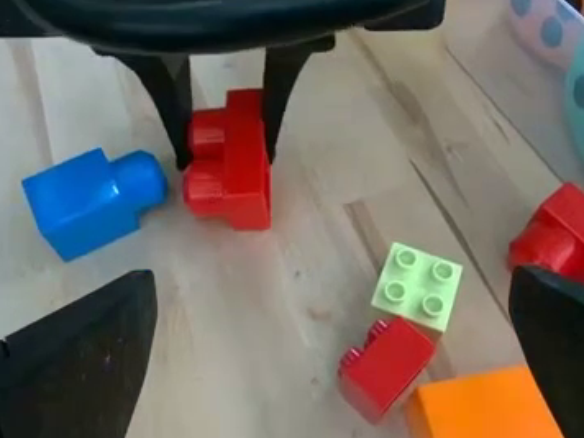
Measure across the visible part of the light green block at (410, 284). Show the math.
Real size ≈ 3.1 cm
Opposite edges: (380, 274), (453, 299)
Size in the image = √((453 − 380)² + (299 − 274)²) = 77 px
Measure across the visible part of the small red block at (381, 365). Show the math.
Real size ≈ 2.0 cm
Opposite edges: (361, 349), (406, 386)
Size in the image = √((406 − 361)² + (386 − 349)²) = 58 px
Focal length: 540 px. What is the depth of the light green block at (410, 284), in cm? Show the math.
Distance from the camera = focal length × real size ÷ size in the image = 540 × 3.1 ÷ 77 = 21.7 cm
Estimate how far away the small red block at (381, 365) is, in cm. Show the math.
Distance from the camera = focal length × real size ÷ size in the image = 540 × 2.0 ÷ 58 = 18.6 cm
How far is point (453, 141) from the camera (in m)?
0.28
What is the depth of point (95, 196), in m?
0.23
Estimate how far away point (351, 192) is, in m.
0.27
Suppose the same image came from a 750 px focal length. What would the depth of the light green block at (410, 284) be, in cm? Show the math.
Distance from the camera = focal length × real size ÷ size in the image = 750 × 3.1 ÷ 77 = 30.2 cm
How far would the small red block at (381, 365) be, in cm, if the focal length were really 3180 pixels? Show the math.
Distance from the camera = focal length × real size ÷ size in the image = 3180 × 2.0 ÷ 58 = 109.7 cm
